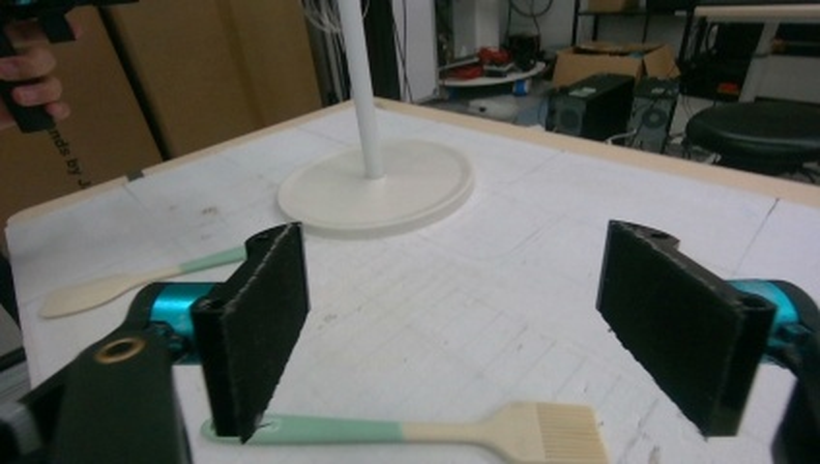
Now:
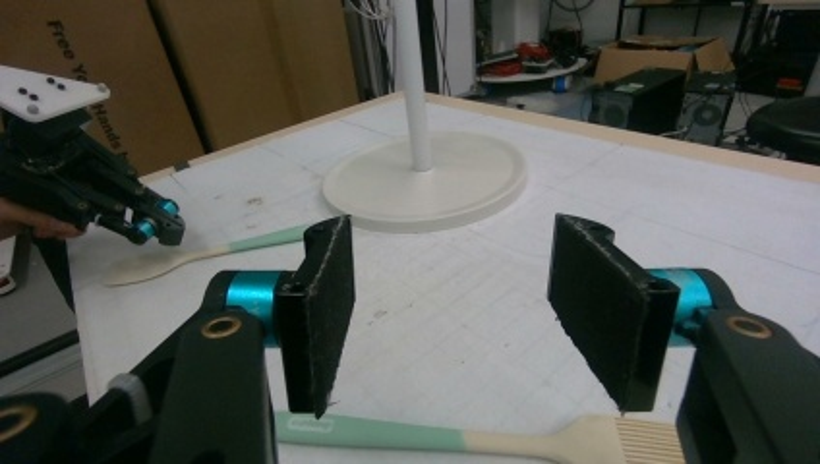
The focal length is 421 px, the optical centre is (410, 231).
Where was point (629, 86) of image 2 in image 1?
[583, 90]
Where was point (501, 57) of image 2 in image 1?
[463, 61]
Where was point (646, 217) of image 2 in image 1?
[579, 219]
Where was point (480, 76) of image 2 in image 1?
[443, 80]
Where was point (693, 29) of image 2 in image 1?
[642, 36]
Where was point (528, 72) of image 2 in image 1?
[489, 76]
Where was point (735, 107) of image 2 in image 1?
[679, 110]
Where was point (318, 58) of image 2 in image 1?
[279, 63]
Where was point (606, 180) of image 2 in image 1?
[546, 185]
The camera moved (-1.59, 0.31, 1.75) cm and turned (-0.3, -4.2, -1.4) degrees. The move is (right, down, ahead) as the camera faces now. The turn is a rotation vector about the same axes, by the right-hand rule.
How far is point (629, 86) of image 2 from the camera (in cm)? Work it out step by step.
In image 1: (583, 90)
Lens distortion: small
Without the rotation = (583, 90) rotated by (0.3, 4.2, 1.4) degrees = (624, 87)
Parallax in x = 624 − 629 = -5 px, too small to triangulate
Estimated depth ≈ 158.3 cm
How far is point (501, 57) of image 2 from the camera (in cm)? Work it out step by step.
In image 1: (463, 61)
Lens distortion: small
Without the rotation = (463, 61) rotated by (0.3, 4.2, 1.4) degrees = (499, 58)
Parallax in x = 499 − 501 = -2 px, too small to triangulate
Estimated depth ≈ 295.9 cm
